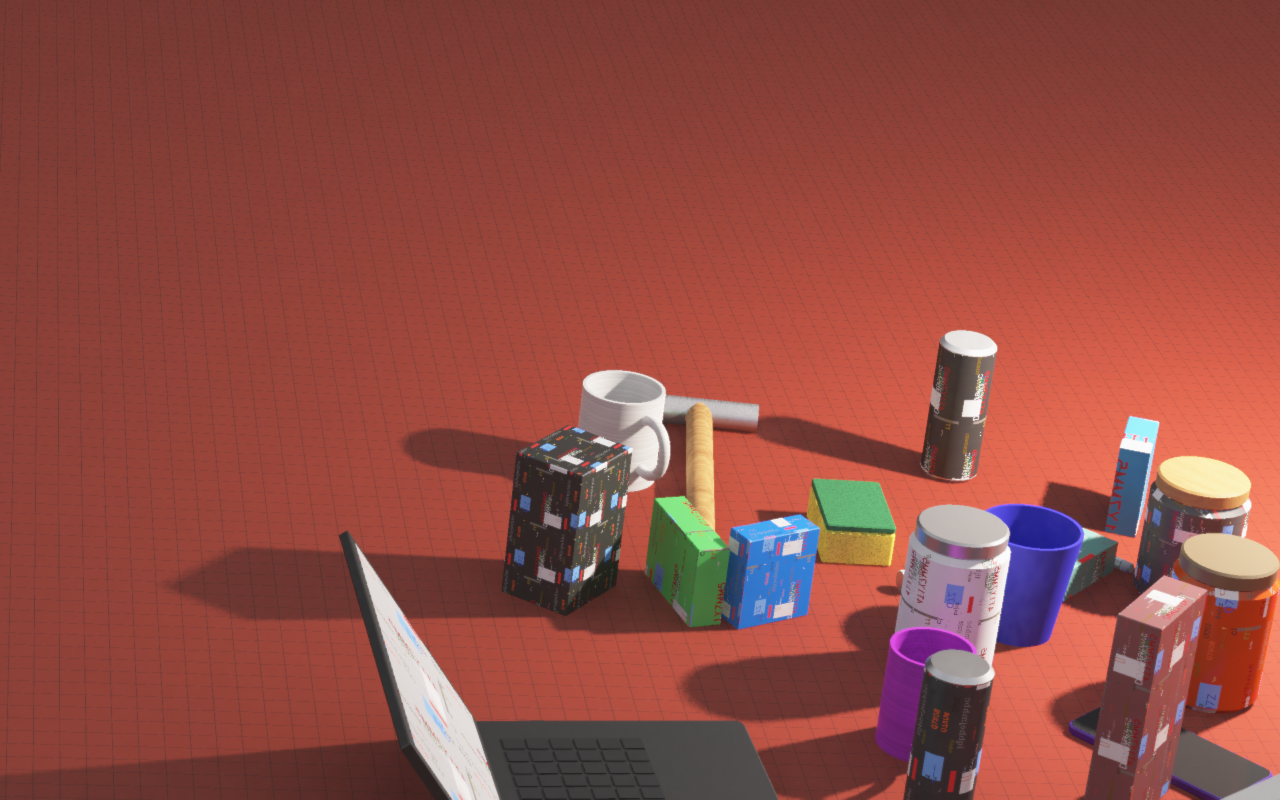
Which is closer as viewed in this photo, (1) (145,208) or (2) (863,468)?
(2) (863,468)

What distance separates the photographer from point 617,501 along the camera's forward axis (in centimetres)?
314.6

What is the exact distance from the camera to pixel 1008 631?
10.389 ft

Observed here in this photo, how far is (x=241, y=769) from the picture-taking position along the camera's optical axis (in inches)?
111.73

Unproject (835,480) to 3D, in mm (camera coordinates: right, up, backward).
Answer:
(175, -72, -3348)

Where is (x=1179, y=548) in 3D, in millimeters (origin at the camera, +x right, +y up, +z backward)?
(466, -128, -3240)

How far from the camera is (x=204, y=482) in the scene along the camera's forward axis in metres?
3.29

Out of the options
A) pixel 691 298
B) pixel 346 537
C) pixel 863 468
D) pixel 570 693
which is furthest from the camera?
pixel 691 298

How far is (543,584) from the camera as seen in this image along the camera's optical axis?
10.276ft

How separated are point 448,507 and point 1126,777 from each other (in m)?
0.71

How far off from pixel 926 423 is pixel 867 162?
2.367 feet

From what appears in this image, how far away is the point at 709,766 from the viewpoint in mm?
2898

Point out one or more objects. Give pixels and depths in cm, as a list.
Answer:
- mug (628, 420): 333.8 cm
- jar (1229, 618): 305.8 cm

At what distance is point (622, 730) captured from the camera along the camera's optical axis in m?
2.94

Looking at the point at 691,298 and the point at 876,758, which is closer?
the point at 876,758

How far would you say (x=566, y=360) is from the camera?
3.63 m

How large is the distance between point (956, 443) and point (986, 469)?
70 mm

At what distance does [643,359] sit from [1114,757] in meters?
0.91
